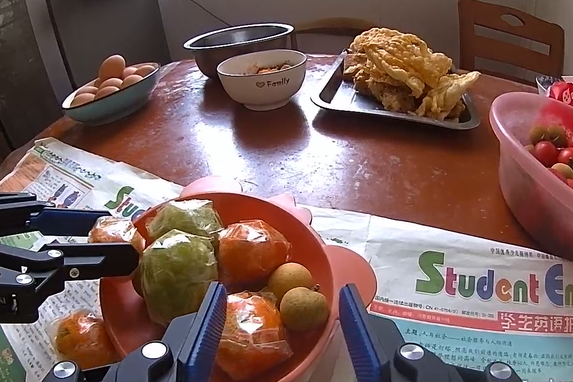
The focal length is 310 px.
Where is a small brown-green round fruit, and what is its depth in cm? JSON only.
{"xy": [304, 307], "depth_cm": 14.4}
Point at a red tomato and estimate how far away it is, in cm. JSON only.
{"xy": [543, 151], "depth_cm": 21.3}
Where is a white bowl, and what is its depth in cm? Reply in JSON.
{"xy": [264, 92], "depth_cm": 34.1}
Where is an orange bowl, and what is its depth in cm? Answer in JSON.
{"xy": [128, 323], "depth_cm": 16.5}
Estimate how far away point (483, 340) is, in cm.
14.6
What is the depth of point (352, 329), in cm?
9.6
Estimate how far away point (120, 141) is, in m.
0.37
